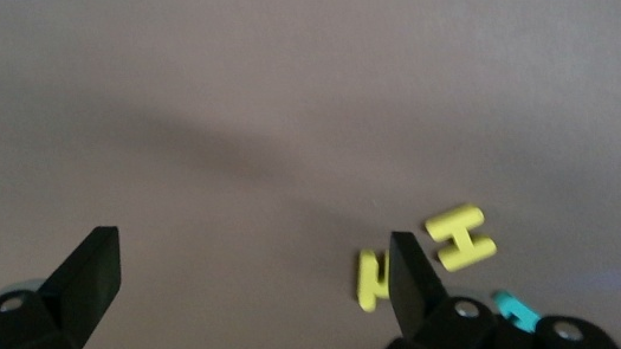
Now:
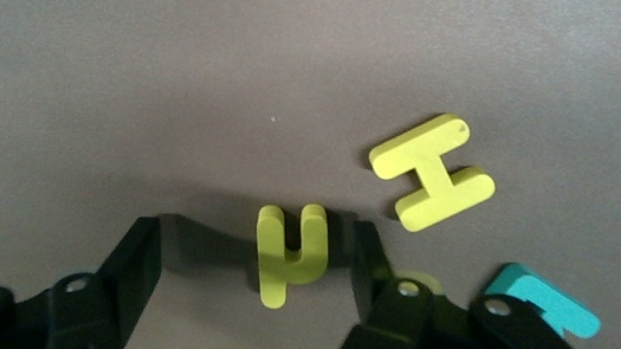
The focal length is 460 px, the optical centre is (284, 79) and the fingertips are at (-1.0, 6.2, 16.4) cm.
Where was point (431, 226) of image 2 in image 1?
[460, 269]
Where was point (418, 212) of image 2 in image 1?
[453, 260]
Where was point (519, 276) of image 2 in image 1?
[506, 298]
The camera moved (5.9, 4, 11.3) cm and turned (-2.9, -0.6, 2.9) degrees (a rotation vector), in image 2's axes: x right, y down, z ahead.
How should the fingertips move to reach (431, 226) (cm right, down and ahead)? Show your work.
In image 1: (460, 269)
Lens distortion: small
Without the rotation = (460, 269) rotated by (2.9, 0.6, -2.9) degrees = (471, 234)
Disparity in x = 471 - 431 = 40 px
Pixels from centre = 471 - 284 = 187 px
Depth = (focal length * move right - pixels from centre * move ahead) / disparity = (460 * 5.9 - 187 * 11.3) / 40 = (2714 - 2113.1) / 40 = 600.9 / 40 = 15.0 cm
Right of the camera = (x - centre x) * depth / focal length = (431 - 284) * 15.0 / 460 = 4.8 cm
Down from the camera = (y - centre y) * depth / focal length = (226 - 79) * 15.0 / 460 = 4.8 cm
From the fingertips = (right, down, depth) - fingertips = (4.8, 4.8, 15.0) - (-1.0, 6.2, 16.4) = (5.8, -1.4, -1.4) cm
Between the fingers? no
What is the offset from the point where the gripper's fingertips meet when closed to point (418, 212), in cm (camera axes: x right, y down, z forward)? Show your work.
In image 1: (453, 260)
Lens distortion: small
Without the rotation = (453, 260) rotated by (2.9, 0.6, -2.9) degrees = (464, 226)
Disparity in x = 464 - 418 = 46 px
Pixels from centre = 464 - 284 = 180 px
Depth = (focal length * move right - pixels from centre * move ahead) / disparity = (460 * 5.9 - 180 * 11.3) / 46 = (2714 - 2034) / 46 = 680 / 46 = 14.8 cm
Right of the camera = (x - centre x) * depth / focal length = (418 - 284) * 14.8 / 460 = 4.3 cm
Down from the camera = (y - centre y) * depth / focal length = (212 - 79) * 14.8 / 460 = 4.3 cm
From the fingertips = (right, down, depth) - fingertips = (4.3, 4.3, 14.8) - (-1.0, 6.2, 16.4) = (5.3, -1.9, -1.6) cm
Between the fingers? no
